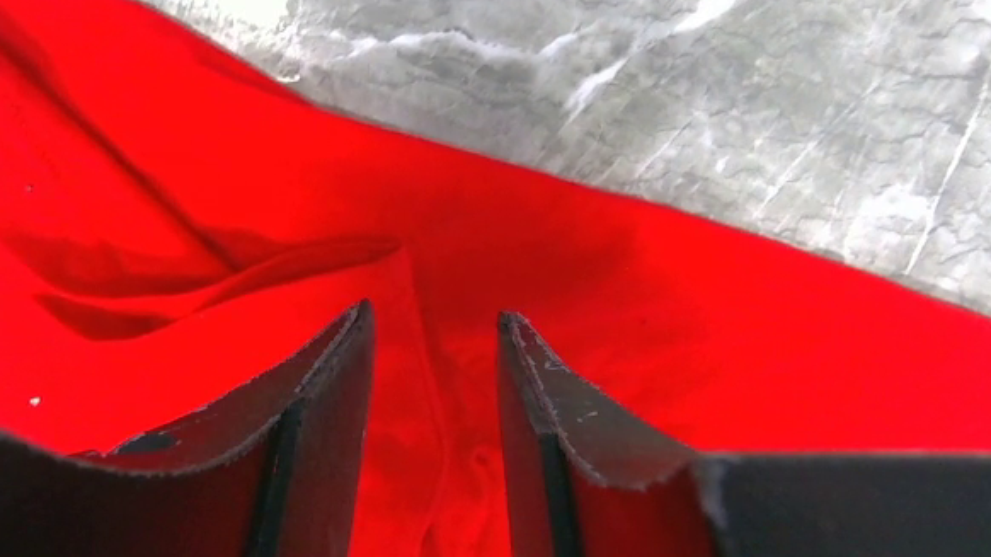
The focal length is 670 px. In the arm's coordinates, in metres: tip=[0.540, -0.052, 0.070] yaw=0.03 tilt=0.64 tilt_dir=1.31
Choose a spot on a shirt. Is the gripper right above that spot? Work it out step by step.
Shirt: at (429, 479)
Where the gripper would land: (411, 268)
Gap right in the picture ≈ 0.005 m
Gap up in the picture ≈ -0.072 m
Picture right, in the arm's axes = (cos(yaw), sin(yaw)) = (cos(0.03), sin(0.03)) = (1.000, 0.030)
Picture up, in the arm's axes = (-sin(yaw), cos(yaw)) = (-0.030, 1.000)
Move = gap right · picture right + gap up · picture up = 0.005 · (1.000, 0.030) + (-0.072) · (-0.030, 1.000) = (0.007, -0.072) m
New position = tip + move = (0.540, -0.052) + (0.007, -0.072) = (0.547, -0.124) m
Distance to move = √(0.007² + (-0.072)²) = 0.072 m
Lined up (within 0.02 m)? 0.072 ≥ 0.02, so no
